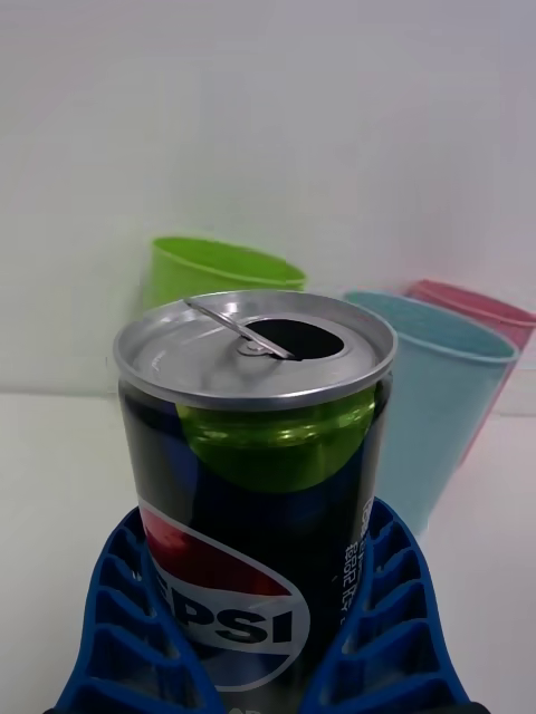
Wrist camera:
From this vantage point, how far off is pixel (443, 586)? 0.411 m.
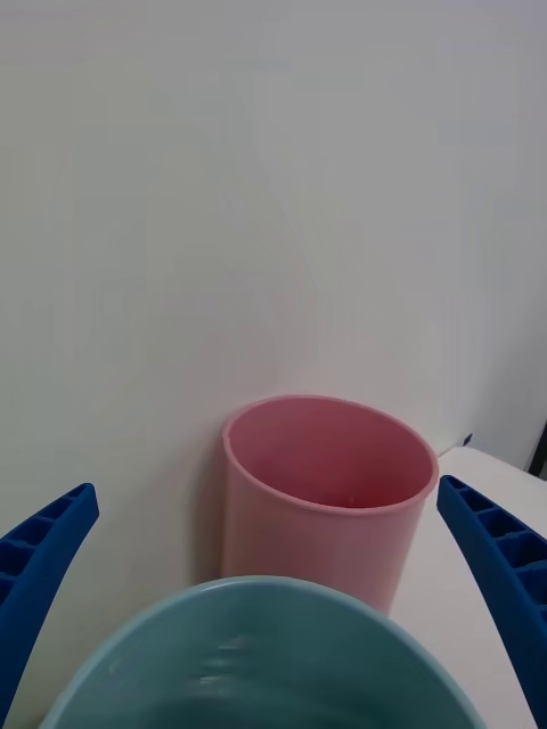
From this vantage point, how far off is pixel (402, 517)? 0.299 m.
